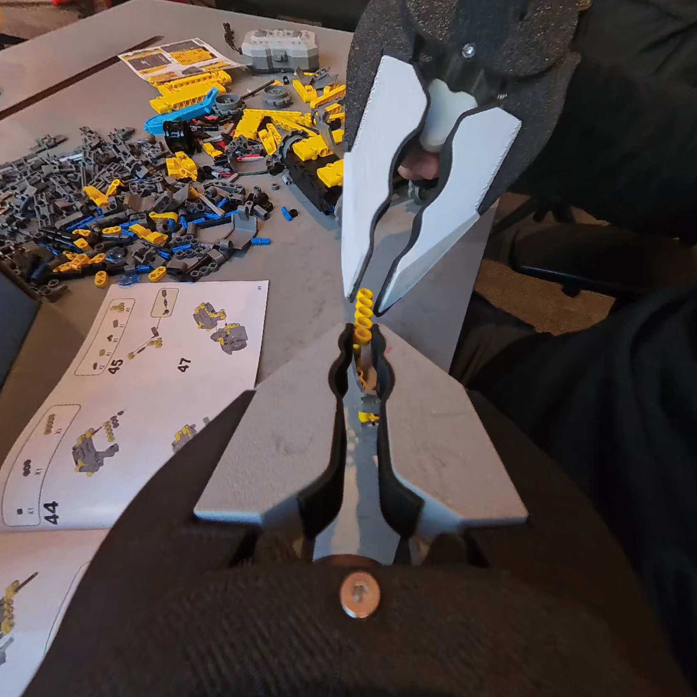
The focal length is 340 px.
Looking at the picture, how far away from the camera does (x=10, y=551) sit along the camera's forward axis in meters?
0.172

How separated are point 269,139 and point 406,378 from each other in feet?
1.303

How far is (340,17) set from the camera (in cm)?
62.3

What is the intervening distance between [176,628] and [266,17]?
929 millimetres

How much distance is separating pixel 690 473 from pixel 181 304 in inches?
12.39

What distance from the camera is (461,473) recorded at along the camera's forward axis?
2.78 inches

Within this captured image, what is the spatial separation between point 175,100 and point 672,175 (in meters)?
0.510

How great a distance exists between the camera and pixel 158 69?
511 millimetres

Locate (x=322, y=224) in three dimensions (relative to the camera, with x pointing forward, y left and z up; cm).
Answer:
(32.6, 2.4, 11.7)

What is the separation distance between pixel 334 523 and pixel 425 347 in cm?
13.4

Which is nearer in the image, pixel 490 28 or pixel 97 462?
pixel 490 28

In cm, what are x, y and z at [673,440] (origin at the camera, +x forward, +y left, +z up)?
(13.6, -13.9, -3.9)

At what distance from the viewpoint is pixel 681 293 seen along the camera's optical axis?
196 mm

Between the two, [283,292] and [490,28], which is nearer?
[490,28]

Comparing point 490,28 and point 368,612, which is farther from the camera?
point 490,28

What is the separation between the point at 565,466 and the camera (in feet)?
0.529

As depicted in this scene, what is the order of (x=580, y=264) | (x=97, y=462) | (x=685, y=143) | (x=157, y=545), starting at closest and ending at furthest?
(x=157, y=545) → (x=97, y=462) → (x=685, y=143) → (x=580, y=264)

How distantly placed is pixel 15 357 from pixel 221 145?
0.288 meters

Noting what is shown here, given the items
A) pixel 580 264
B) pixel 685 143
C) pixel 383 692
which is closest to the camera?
pixel 383 692

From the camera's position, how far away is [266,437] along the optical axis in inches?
3.21

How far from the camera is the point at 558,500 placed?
0.064 meters

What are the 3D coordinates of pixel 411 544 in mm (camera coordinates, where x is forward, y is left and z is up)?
(172, -34, -103)

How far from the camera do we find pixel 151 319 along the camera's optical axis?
26.5cm
